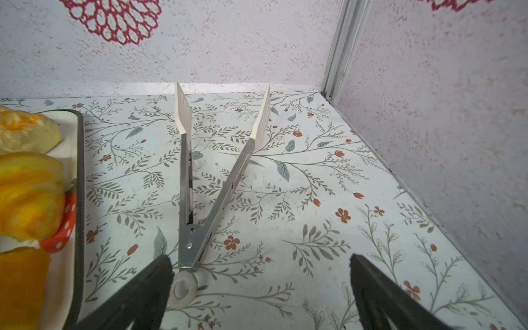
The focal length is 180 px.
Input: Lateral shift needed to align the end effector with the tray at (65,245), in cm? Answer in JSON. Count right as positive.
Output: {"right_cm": -17.8}
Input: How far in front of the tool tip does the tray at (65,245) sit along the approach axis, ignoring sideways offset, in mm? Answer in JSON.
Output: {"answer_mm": 57}
